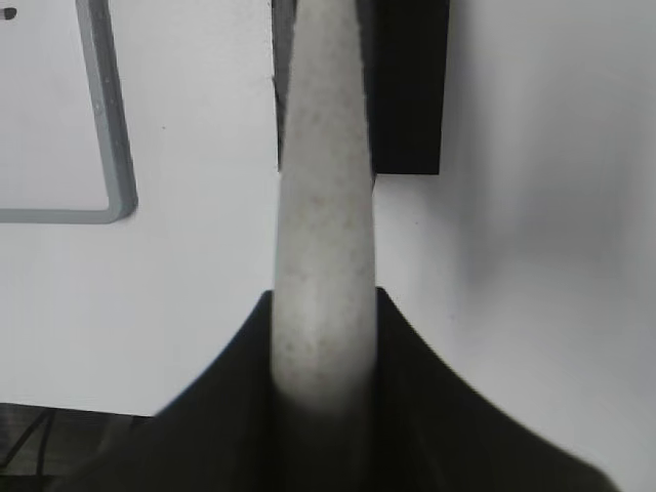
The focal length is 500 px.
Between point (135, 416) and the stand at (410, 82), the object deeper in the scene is point (135, 416).
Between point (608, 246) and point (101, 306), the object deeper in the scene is point (101, 306).
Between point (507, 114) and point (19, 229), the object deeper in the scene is point (19, 229).
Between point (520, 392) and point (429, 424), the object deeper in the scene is point (520, 392).
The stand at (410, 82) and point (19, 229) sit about 22.9 centimetres from each other.
